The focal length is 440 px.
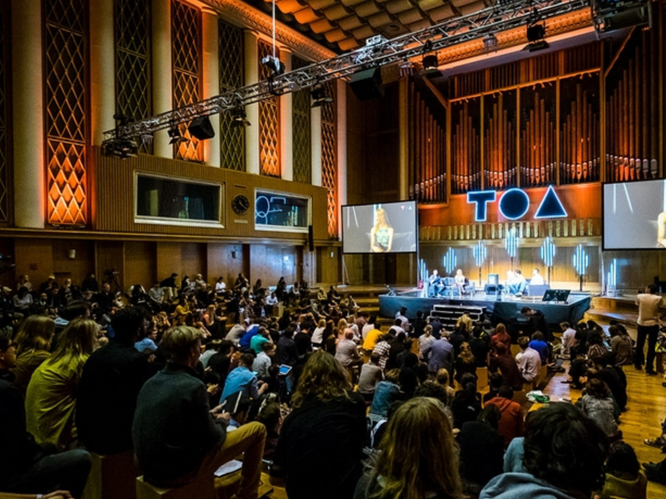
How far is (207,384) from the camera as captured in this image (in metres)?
4.13

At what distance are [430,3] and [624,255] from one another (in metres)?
9.48

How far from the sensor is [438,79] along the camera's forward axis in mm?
16313

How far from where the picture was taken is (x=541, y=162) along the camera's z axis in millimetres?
13815

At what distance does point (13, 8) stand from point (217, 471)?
451 inches

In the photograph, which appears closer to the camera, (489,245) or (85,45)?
(85,45)

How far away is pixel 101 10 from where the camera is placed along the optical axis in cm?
1139

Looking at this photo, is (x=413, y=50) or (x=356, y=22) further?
(x=356, y=22)

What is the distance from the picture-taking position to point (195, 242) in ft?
43.2

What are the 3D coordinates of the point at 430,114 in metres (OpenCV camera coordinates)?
(3.68, -5.07, 16.31)

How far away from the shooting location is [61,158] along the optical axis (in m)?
10.9

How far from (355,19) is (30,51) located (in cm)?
888

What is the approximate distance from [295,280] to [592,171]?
10340mm

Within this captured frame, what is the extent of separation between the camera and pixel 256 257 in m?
14.7

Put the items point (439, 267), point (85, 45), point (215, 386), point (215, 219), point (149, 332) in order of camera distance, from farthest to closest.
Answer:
point (439, 267)
point (215, 219)
point (85, 45)
point (149, 332)
point (215, 386)

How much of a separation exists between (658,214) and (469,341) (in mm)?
7472

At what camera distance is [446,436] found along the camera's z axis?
4.56 feet

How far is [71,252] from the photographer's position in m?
11.1

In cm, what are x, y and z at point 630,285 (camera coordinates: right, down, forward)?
(871, 105, 1187)

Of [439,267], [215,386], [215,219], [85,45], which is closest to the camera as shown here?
[215,386]

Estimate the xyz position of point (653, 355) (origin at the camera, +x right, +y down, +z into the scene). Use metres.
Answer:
(4.71, 1.55, 5.88)

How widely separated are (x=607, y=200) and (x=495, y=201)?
437cm

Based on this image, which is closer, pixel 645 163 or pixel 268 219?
pixel 645 163
